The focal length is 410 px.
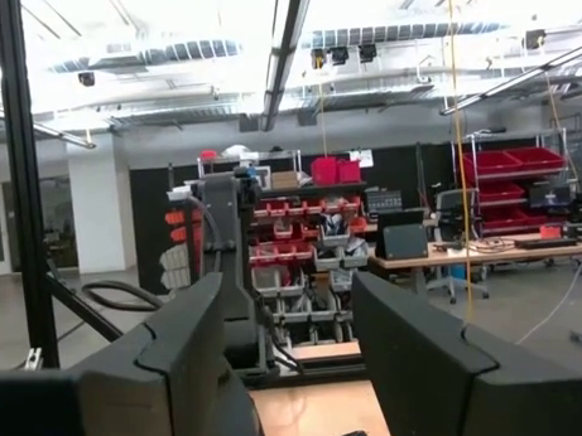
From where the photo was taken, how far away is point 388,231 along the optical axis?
7.858ft

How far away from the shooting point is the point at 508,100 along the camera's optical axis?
545.6cm

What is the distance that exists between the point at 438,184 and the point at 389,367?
5329 mm

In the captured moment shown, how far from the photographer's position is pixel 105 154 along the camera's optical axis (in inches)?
209.91

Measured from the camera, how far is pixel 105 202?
530.9 centimetres

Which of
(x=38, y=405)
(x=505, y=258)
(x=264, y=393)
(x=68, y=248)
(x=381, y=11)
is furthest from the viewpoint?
(x=68, y=248)

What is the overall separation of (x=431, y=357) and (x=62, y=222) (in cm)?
604.8

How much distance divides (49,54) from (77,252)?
269.6 cm

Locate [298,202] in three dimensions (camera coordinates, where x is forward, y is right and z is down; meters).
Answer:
(2.397, 0.037, -0.092)

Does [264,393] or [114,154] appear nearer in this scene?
[264,393]

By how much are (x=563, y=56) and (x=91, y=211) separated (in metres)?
5.95

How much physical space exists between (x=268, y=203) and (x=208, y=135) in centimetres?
327.4

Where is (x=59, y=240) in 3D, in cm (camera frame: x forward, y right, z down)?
(522.3, -315.8, 30.2)

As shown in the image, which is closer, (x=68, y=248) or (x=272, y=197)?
(x=272, y=197)

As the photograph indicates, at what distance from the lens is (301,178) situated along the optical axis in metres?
2.44

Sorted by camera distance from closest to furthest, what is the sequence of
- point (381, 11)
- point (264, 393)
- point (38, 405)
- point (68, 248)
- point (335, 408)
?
point (38, 405), point (335, 408), point (264, 393), point (381, 11), point (68, 248)

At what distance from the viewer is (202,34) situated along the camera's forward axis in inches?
147.27

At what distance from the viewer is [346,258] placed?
231.5cm

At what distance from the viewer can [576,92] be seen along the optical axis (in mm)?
5322

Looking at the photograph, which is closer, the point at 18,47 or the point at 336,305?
the point at 18,47

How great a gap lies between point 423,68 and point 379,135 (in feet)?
3.17

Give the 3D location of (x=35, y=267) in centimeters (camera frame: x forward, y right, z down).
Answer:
(65.6, -44.1, 8.6)

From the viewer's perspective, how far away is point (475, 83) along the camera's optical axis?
519.5 cm
